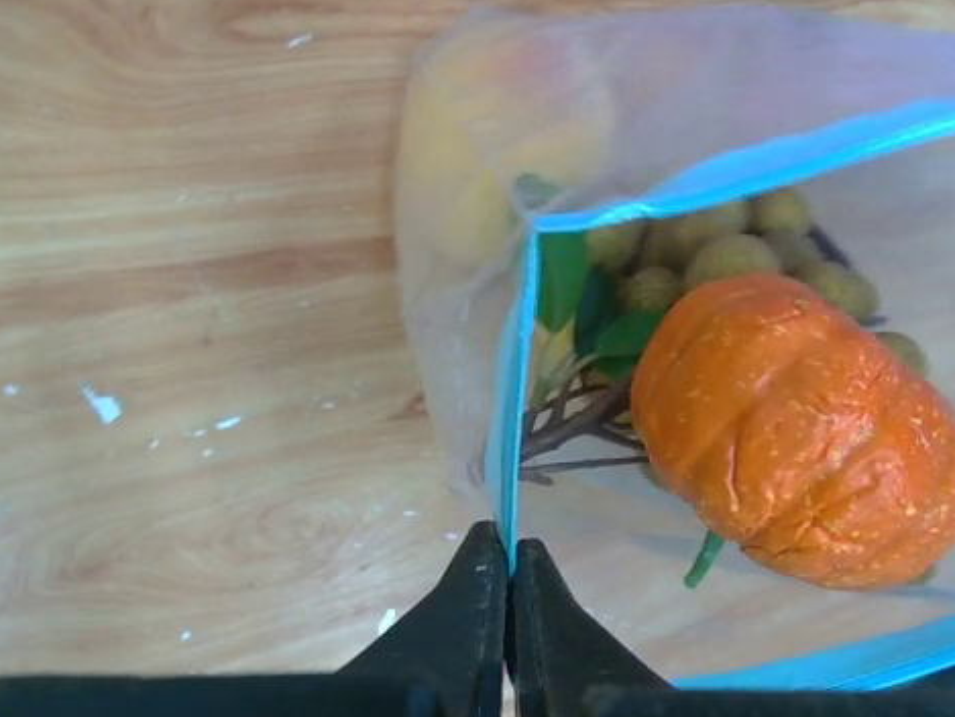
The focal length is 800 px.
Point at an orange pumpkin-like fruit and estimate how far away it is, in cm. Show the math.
Position in the image: (815, 451)
Edges: (661, 324), (940, 556)
Size in pixels = √((940 - 661)² + (556 - 324)²) = 363 px
Actual size ≈ 7.5 cm
Distance = focal length · actual size / size in pixels = 800 · 7.5 / 363 = 16.5 cm
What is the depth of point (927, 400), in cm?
15.9
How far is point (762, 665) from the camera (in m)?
0.414
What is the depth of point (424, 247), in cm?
30.9
